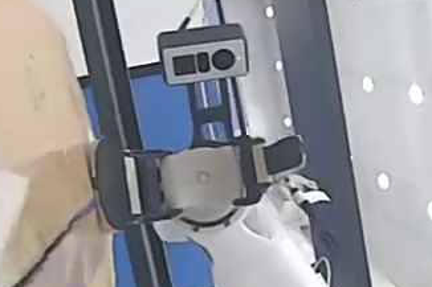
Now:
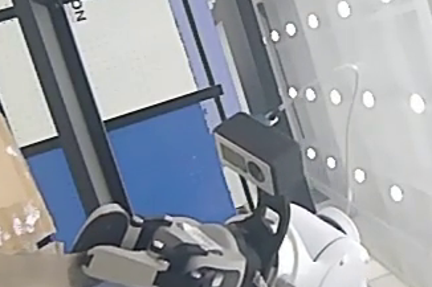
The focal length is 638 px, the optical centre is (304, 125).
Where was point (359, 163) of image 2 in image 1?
[350, 146]
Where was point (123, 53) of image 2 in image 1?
[132, 6]
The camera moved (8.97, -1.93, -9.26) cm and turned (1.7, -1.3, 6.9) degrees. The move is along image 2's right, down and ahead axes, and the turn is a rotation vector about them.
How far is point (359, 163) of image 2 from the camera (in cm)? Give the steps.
Same point in image 1: (350, 146)
Lens distortion: small
Corrected for the turn = (350, 146) rotated by (-1.7, 1.3, -6.9) degrees = (368, 158)
Parallax in x = 368 - 359 = 9 px, too small to triangulate
Depth ~ 729.5 cm
